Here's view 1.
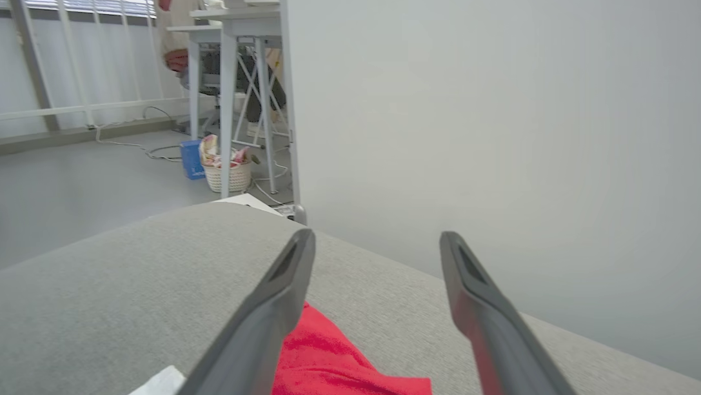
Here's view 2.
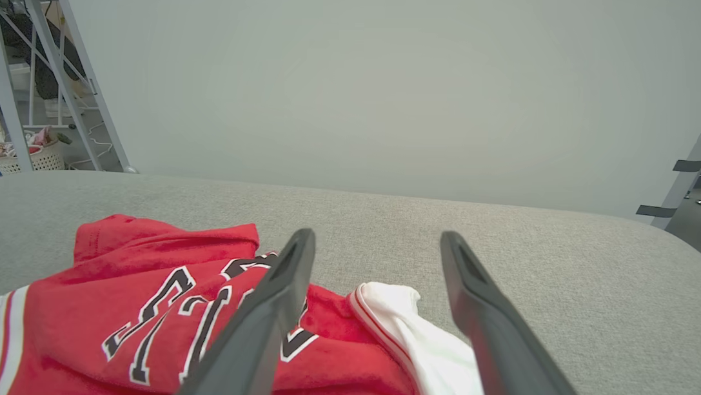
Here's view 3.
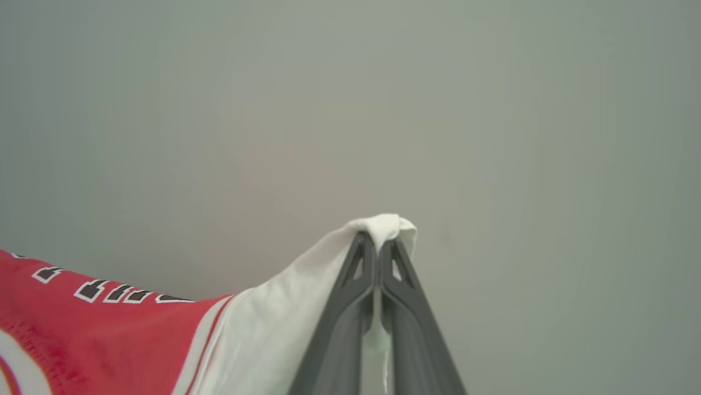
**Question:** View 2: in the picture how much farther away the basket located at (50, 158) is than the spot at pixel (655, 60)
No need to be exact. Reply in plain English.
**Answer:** The range offset of the basket located at (50, 158) beyond the spot at pixel (655, 60) is 88 cm.

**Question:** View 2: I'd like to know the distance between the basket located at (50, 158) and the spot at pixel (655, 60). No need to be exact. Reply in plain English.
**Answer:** The distance of the basket located at (50, 158) from the spot at pixel (655, 60) is about 189 cm.

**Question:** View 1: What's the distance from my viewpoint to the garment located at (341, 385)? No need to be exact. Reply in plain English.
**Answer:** Seen from the camera, the garment located at (341, 385) lies at a depth of 23 cm.

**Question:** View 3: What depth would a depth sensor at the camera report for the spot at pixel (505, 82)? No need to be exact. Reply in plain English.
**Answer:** The range from the camera to the spot at pixel (505, 82) is 27 cm.

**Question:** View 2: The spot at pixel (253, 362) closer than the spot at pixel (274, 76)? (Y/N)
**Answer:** Y.

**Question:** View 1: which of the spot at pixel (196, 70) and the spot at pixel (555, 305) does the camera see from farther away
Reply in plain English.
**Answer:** Depth comparison of the spot at pixel (196, 70) and the spot at pixel (555, 305): the farther is the spot at pixel (196, 70).

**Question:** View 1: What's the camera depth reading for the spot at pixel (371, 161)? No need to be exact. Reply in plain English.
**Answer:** The camera's distance to the spot at pixel (371, 161) comes out to 70 cm.

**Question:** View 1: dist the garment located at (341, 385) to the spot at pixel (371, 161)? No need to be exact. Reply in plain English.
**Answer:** In the real scene, the garment located at (341, 385) and the spot at pixel (371, 161) are separated by 52 cm, point to point.

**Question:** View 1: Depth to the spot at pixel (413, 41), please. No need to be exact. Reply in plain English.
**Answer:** The camera sees the spot at pixel (413, 41) at a depth of 56 cm.

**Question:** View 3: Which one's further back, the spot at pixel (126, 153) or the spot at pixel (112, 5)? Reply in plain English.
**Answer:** Comparing the spot at pixel (126, 153) with the spot at pixel (112, 5), the object at greater depth is the spot at pixel (126, 153).

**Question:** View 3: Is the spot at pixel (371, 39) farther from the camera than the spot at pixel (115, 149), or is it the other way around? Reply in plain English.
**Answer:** Looking at the spot at pixel (371, 39) and the spot at pixel (115, 149), the one further back is the spot at pixel (115, 149).

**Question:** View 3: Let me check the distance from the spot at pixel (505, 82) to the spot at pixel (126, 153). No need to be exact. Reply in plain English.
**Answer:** The vector from the spot at pixel (505, 82) to the spot at pixel (126, 153) has a length of 47 cm.

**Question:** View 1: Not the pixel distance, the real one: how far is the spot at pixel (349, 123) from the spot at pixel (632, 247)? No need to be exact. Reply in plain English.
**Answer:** The distance from the spot at pixel (349, 123) to the spot at pixel (632, 247) is 55 cm.

